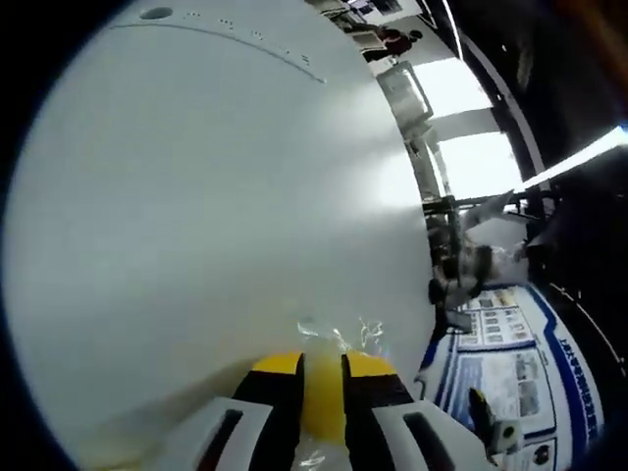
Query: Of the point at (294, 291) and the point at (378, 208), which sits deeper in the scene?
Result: the point at (378, 208)
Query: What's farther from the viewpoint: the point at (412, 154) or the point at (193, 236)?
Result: the point at (412, 154)
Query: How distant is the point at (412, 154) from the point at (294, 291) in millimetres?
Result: 2048 mm
